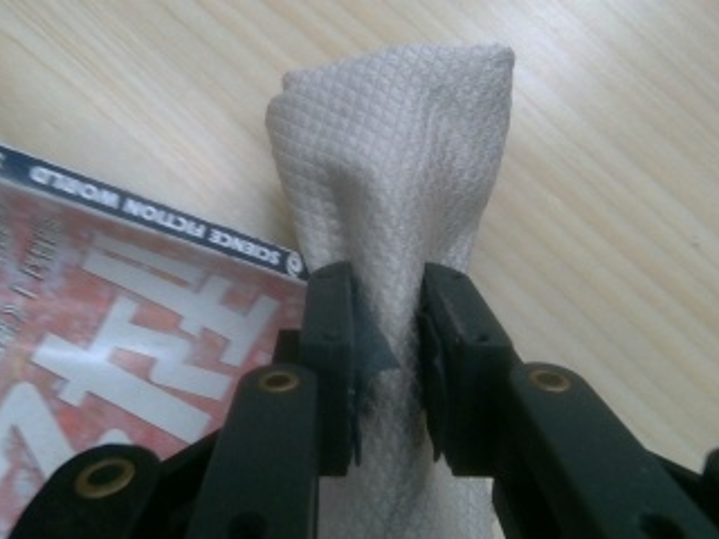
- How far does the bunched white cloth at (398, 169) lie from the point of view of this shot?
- 9.4 centimetres
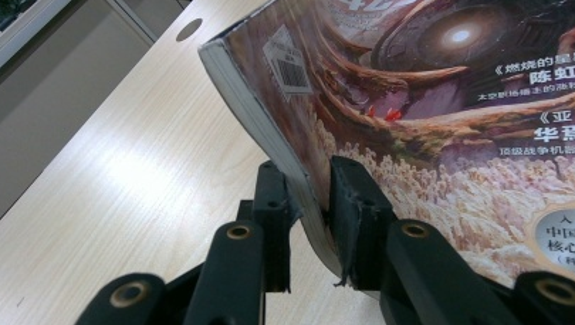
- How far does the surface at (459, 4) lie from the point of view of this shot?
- 19.8 centimetres
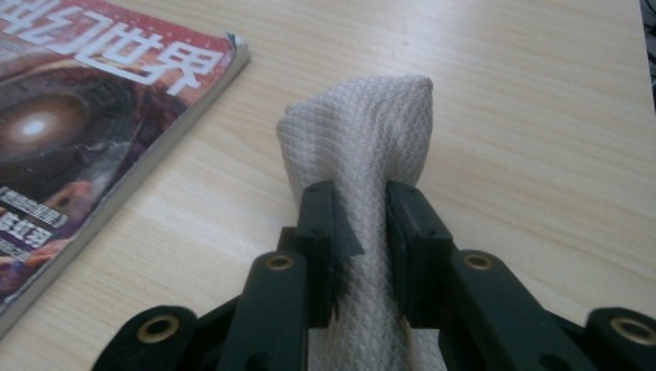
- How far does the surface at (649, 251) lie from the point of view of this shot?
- 15.8 centimetres
